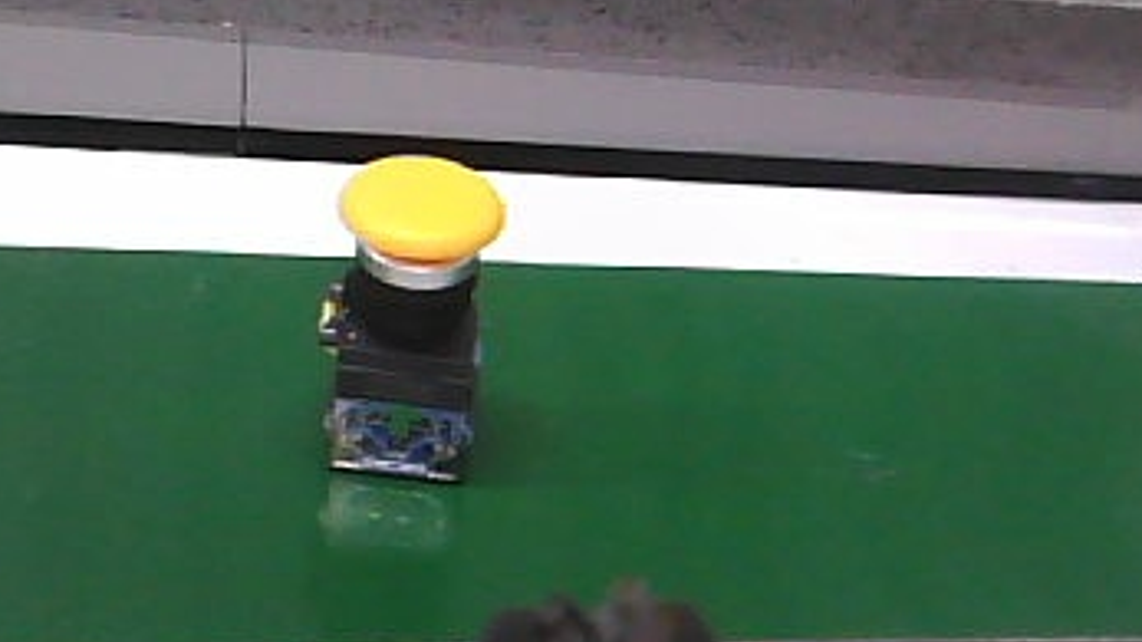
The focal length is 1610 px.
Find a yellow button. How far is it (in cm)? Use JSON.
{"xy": [416, 209], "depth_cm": 36.7}
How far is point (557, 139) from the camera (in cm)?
65.2
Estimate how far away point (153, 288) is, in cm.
44.7
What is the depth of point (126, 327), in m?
0.43
